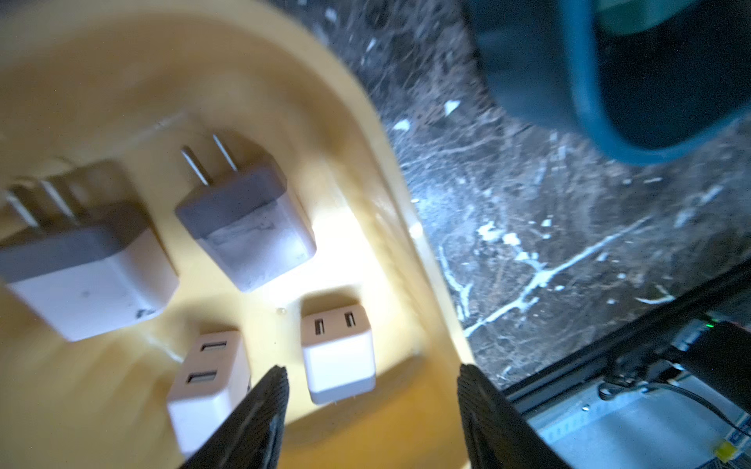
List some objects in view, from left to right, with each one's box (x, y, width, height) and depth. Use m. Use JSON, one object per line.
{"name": "gray white power adapter", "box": [0, 180, 178, 161], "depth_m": 0.095}
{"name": "white usb charger", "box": [167, 331, 83, 127], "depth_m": 0.121}
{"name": "white usb charger", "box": [301, 304, 75, 101], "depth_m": 0.141}

